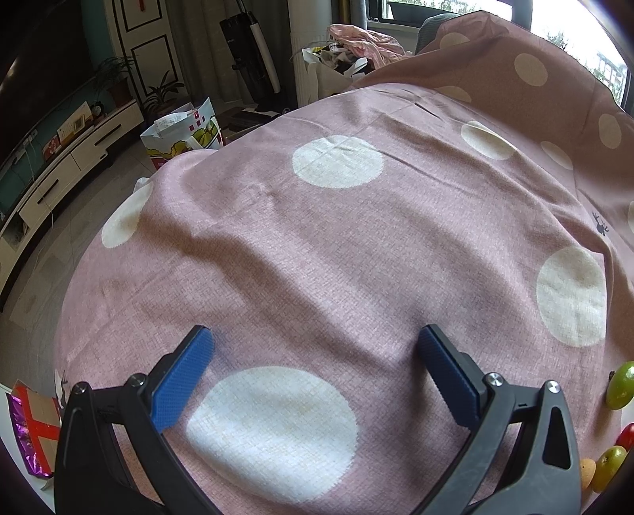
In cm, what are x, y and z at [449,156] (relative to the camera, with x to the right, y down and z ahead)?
(10.9, -8.5, 16.7)

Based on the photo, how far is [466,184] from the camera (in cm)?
15.4

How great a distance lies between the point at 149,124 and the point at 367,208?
6.231 ft

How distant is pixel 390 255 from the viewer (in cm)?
12.4

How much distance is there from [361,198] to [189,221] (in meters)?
0.11

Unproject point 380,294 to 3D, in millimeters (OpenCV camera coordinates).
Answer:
(30, 17, 113)

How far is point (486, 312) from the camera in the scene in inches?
4.01

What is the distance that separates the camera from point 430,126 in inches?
8.20

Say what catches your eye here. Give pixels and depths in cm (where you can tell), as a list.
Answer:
- fruits [620,384]
- cloth [317,246]: 12.8 cm

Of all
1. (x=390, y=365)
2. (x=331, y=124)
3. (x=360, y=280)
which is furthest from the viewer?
(x=331, y=124)

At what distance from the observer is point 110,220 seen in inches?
6.22

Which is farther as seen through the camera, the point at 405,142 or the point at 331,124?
the point at 331,124

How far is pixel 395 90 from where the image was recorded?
0.26 m

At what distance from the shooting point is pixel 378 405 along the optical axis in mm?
85

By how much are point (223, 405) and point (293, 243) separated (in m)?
0.09

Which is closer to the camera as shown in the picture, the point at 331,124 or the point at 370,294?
the point at 370,294

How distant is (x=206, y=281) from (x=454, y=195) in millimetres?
168

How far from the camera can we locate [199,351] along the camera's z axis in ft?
0.29
